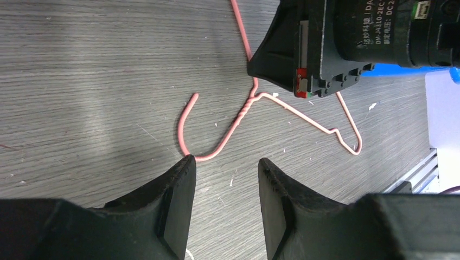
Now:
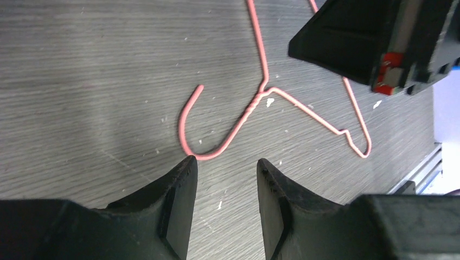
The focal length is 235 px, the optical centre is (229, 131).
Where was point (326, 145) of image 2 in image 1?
[318, 145]
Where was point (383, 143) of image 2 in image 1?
[379, 142]
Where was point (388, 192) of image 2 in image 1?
[385, 190]
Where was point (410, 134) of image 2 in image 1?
[404, 135]
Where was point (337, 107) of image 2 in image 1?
[326, 108]
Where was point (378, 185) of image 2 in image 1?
[375, 182]
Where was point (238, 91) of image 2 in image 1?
[231, 95]
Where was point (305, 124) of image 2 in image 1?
[295, 124]
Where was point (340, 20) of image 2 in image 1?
moved
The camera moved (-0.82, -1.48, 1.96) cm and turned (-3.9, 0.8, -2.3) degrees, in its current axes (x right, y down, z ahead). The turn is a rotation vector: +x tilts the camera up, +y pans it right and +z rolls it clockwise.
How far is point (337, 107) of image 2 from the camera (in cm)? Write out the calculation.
In image 1: (326, 108)
Lens distortion: small
Without the rotation = (326, 108) rotated by (3.9, -0.8, 2.3) degrees = (324, 96)
Shift in x = 324 - 337 = -13 px
Pixels from centre = 324 - 229 = 95 px
Depth = (focal length * move right - pixels from centre * move ahead) / shift = (235 * (-0.82) - 95 * 1.96) / (-13) = (-192.7 - 186.2) / (-13) = -378.9 / (-13) = 29.1 cm
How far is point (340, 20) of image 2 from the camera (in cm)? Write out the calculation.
In image 1: it moved, so can't triangulate
Depth by eye ~ 14.0 cm
